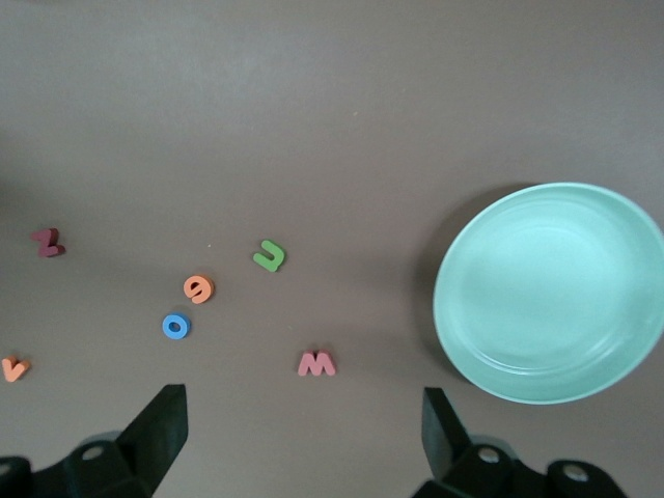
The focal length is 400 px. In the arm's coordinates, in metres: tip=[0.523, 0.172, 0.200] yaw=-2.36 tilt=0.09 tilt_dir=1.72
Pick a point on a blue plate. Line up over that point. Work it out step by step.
Blue plate: at (550, 291)
Where the gripper would land: (333, 272)
Gap right in the picture ≈ 0.195 m
Gap up in the picture ≈ -0.016 m
Picture right, in the arm's axes = (cos(yaw), sin(yaw)) = (cos(-2.36), sin(-2.36)) = (-0.710, -0.704)
Picture up, in the arm's axes = (-sin(yaw), cos(yaw)) = (0.704, -0.710)
Move = gap right * picture right + gap up * picture up = 0.195 * (-0.710, -0.704) + (-0.016) * (0.704, -0.710) = (-0.150, -0.126) m
New position = tip + move = (0.523, 0.172) + (-0.150, -0.126) = (0.373, 0.046) m
Distance to move = sqrt((-0.150)^2 + (-0.126)^2) = 0.196 m
Lined up to begin with (within 0.02 m)? 0.196 >= 0.02, so no
